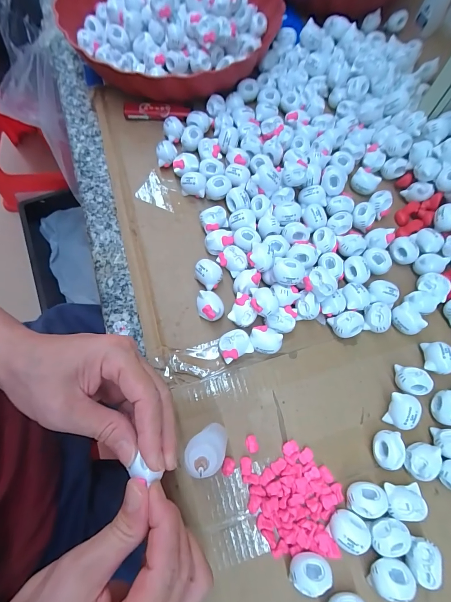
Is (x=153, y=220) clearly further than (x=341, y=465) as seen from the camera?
Yes

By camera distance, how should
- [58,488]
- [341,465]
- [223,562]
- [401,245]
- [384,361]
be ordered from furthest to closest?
[58,488]
[401,245]
[384,361]
[341,465]
[223,562]

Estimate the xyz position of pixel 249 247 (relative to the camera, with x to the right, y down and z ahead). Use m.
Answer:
(0.021, -0.047, 0.269)

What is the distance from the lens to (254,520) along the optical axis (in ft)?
0.71

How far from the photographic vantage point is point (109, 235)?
0.981 feet

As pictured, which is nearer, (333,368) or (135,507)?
(135,507)

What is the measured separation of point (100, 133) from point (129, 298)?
0.20 m

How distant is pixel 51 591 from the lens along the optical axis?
0.490 ft

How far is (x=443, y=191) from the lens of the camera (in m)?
0.29

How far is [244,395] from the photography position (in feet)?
0.80

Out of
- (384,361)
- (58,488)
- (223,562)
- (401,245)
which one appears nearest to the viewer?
(223,562)

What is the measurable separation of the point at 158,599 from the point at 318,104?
1.388 ft

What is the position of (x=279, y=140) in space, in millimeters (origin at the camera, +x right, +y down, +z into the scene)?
(55, -164, 311)

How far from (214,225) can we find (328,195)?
0.380 feet

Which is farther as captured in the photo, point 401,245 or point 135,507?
point 401,245

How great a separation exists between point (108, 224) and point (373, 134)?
0.949ft

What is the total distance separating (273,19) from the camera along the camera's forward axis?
34.7cm

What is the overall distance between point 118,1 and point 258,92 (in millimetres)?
184

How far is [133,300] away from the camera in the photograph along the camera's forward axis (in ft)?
0.91

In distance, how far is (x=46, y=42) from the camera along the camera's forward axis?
383 mm

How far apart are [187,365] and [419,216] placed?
0.26 meters

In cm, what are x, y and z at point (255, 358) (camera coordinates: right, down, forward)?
(2.5, 4.8, 25.5)

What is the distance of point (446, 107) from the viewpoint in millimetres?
292
